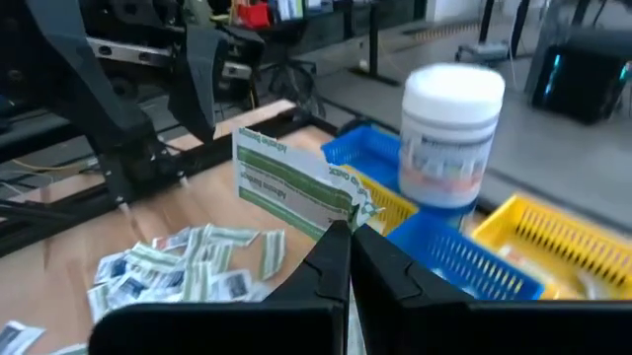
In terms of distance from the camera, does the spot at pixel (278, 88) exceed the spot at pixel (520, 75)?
no

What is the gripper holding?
The gripper is holding a green-and-white paper packet with printed text.

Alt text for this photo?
A robot workspace with small packets, plastic baskets and a white-lidded tub on a wooden table.

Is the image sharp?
No, it's somewhat blurry.

